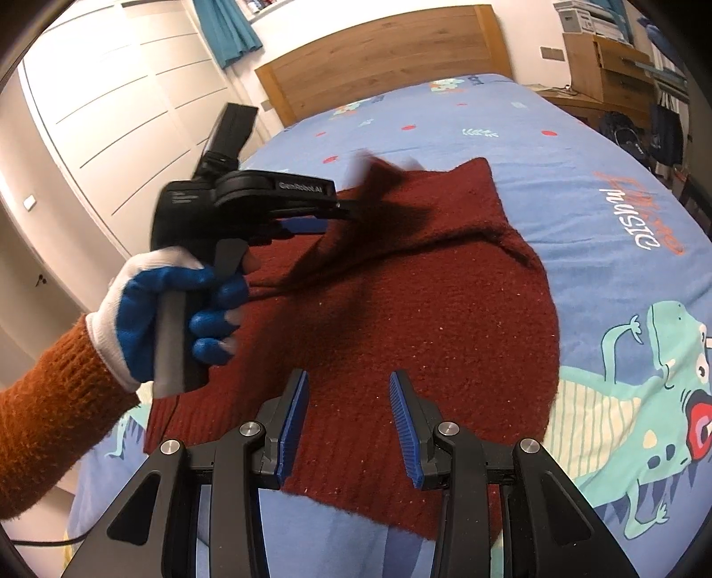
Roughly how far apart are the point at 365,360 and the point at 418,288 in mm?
85

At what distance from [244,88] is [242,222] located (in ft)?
7.094

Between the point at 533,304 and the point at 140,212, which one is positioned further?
the point at 140,212

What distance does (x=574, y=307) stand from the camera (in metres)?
0.189

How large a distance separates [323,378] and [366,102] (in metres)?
1.565

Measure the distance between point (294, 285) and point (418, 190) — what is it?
209 mm

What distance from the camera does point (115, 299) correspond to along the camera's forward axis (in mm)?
122

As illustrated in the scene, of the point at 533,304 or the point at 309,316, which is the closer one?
the point at 533,304

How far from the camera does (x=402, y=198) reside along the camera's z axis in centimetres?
34.5

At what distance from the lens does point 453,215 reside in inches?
11.20

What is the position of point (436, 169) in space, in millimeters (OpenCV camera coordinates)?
(148, -231, 425)

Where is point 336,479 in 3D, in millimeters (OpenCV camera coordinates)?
(-11, 130, 175)

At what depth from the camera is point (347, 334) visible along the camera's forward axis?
25.3cm

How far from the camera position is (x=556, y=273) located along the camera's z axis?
0.217 metres

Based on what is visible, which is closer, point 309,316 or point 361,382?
point 361,382

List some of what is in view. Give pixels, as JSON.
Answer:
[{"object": "wooden headboard", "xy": [383, 53]}, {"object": "blue cartoon-print bedsheet", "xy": [623, 275]}]

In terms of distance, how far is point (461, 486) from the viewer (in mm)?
53

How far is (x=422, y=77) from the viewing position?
3.919 feet
